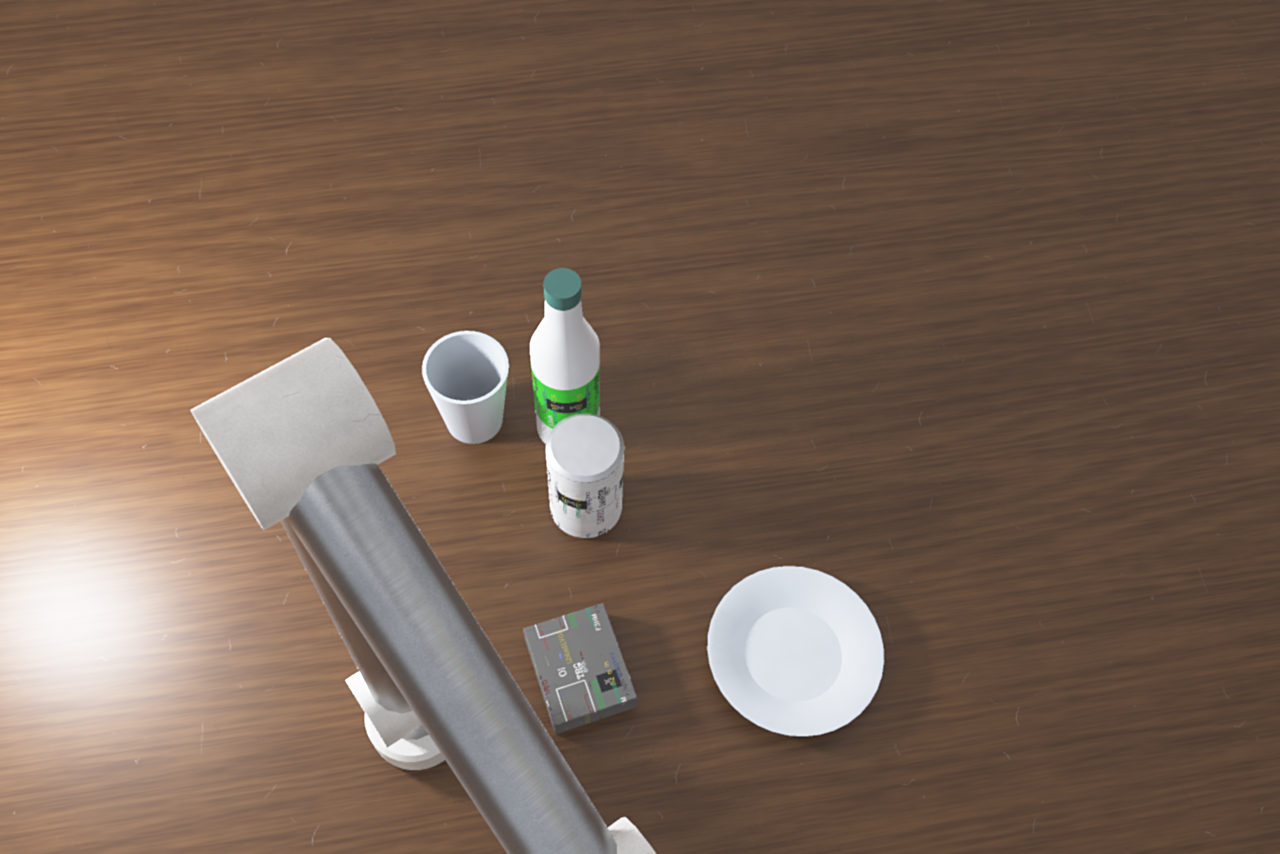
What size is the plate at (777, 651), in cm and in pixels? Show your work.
Real size ≈ 15.1 cm
Opposite edges: (708, 651), (882, 651)
Apparent size = 882 - 708 = 174 px
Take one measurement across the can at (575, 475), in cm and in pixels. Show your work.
Real size ≈ 6.2 cm
Opposite edges: (548, 475), (622, 475)
Apparent size = 622 - 548 = 74 px
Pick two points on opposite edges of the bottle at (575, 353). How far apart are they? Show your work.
Real size ≈ 5.8 cm
Opposite edges: (531, 357), (599, 352)
Apparent size = √((599 - 531)² + (357 - 352)²) = 68 px
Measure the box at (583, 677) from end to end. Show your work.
Real size ≈ 9.3 cm
Opposite edges: (563, 616), (597, 719)
Apparent size = √((597 - 563)² + (719 - 616)²) = 108 px
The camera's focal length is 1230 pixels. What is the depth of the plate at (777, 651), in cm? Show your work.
Distance = focal length × real size / apparent size = 1230 × 15.1 / 174 = 106.7 cm
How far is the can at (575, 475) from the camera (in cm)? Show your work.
Distance = focal length × real size / apparent size = 1230 × 6.2 / 74 = 103.1 cm
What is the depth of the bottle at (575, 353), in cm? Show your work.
Distance = focal length × real size / apparent size = 1230 × 5.8 / 68 = 104.9 cm
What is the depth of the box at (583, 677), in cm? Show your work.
Distance = focal length × real size / apparent size = 1230 × 9.3 / 108 = 105.9 cm
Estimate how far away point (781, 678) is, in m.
1.062
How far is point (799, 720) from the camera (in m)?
1.035
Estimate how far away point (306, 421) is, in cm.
52.0
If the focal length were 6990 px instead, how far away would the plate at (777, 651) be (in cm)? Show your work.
Distance = focal length × real size / apparent size = 6990 × 15.1 / 174 = 606.6 cm
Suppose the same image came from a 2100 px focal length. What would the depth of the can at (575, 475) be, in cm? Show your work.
Distance = focal length × real size / apparent size = 2100 × 6.2 / 74 = 175.9 cm
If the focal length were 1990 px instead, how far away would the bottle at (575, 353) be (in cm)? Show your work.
Distance = focal length × real size / apparent size = 1990 × 5.8 / 68 = 169.7 cm
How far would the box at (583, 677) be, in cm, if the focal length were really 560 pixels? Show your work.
Distance = focal length × real size / apparent size = 560 × 9.3 / 108 = 48.2 cm
